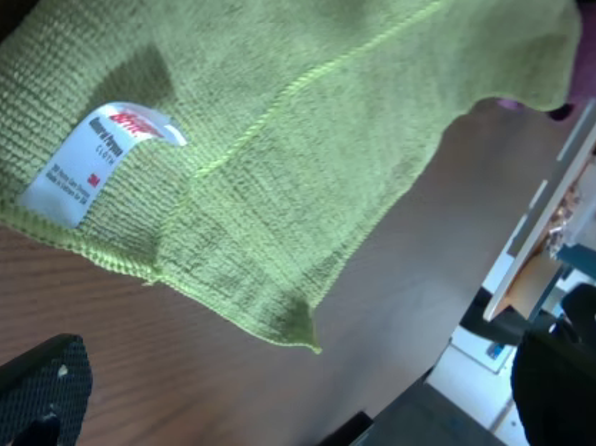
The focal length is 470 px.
The white tag at pixel (122,123) would fall on which page of a book spread, left or right, if the image is printed mirrored?
right
Pulling the white tag at pixel (122,123) toward the side edge of the photo it's closest to: right or left?
left
